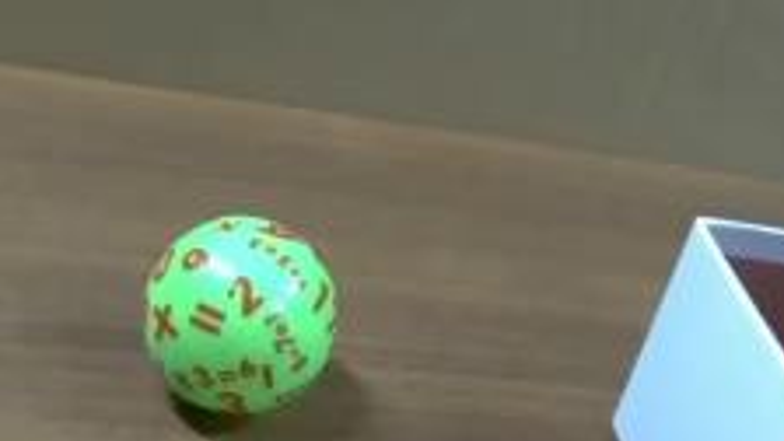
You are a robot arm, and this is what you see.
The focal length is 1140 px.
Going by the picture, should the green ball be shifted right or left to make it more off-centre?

Left

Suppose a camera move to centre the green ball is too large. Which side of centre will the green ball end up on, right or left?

Right

